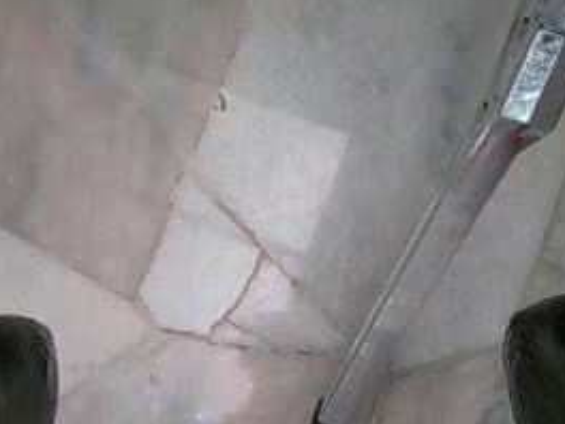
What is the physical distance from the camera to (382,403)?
0.65m

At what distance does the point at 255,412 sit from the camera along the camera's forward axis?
0.65 metres

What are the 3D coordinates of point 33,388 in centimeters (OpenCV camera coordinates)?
(-2.5, 1.8, 8.4)

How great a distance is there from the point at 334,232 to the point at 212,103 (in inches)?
5.32

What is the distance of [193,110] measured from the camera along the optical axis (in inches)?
26.65

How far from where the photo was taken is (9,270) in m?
0.66

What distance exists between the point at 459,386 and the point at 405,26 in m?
0.27

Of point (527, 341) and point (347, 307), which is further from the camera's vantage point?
point (347, 307)

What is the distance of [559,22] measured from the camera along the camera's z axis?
32.0 centimetres

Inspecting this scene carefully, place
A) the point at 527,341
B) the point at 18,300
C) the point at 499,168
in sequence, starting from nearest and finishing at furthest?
the point at 527,341, the point at 499,168, the point at 18,300

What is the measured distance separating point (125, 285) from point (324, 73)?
22.0 cm

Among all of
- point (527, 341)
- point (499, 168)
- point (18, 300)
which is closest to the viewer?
point (527, 341)

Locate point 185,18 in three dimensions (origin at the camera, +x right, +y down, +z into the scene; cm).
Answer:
(-7.7, -14.7, 68.4)

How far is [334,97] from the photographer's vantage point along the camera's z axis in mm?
678

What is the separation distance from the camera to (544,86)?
32.9 centimetres

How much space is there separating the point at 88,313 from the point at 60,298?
25 mm

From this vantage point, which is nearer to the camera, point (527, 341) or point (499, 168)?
point (527, 341)

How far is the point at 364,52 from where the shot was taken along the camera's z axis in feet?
2.23

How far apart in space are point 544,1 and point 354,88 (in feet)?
1.11

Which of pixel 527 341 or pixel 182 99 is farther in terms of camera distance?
pixel 182 99

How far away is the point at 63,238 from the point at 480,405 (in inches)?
13.34

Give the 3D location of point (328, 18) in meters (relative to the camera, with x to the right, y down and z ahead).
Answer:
(0.032, -0.143, 0.684)

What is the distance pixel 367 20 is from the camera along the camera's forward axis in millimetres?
684
